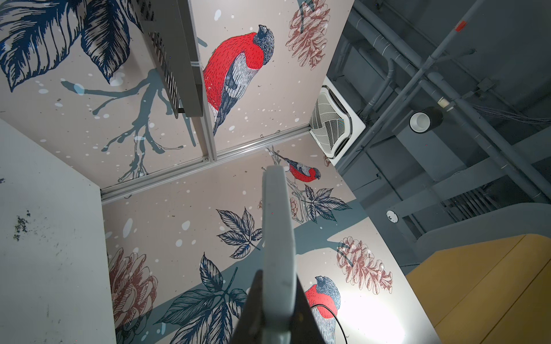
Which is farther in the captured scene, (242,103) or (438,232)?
(438,232)

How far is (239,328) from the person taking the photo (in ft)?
0.203

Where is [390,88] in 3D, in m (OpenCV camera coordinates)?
(1.191, -0.765, 1.980)

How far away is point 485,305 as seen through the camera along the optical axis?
903 millimetres

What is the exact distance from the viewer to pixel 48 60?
391 mm

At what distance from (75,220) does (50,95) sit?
0.302 m

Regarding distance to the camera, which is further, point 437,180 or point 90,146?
point 437,180

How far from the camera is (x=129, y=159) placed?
0.690 metres

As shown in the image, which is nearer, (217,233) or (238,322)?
(238,322)

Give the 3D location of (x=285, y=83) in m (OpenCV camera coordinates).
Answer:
(0.045, -0.310, 0.756)

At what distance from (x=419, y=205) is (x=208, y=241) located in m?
2.192

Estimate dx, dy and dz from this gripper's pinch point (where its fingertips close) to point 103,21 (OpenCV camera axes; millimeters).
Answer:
(-341, -325, 289)

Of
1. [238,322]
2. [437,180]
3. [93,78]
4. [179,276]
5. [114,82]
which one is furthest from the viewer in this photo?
[437,180]

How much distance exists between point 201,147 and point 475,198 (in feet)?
7.235

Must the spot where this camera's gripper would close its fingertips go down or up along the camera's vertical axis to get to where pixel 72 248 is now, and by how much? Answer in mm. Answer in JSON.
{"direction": "down", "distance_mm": 136}

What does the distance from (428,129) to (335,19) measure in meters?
1.330

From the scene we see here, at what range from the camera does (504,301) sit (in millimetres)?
906

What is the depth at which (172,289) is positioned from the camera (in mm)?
644

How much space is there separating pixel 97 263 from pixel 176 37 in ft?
2.048

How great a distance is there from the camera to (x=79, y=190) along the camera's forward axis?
583 mm

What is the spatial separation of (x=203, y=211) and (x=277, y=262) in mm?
770

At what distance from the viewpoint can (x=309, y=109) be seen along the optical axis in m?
0.976

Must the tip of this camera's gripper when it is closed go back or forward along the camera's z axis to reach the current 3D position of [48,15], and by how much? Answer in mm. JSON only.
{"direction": "forward", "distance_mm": 249}

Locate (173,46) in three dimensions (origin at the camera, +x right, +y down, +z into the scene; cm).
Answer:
(-16.4, -18.7, 31.7)

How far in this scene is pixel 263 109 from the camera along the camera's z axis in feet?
2.665

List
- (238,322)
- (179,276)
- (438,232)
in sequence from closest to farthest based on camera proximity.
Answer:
(238,322)
(179,276)
(438,232)

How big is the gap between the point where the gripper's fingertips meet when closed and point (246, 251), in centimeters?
68.1
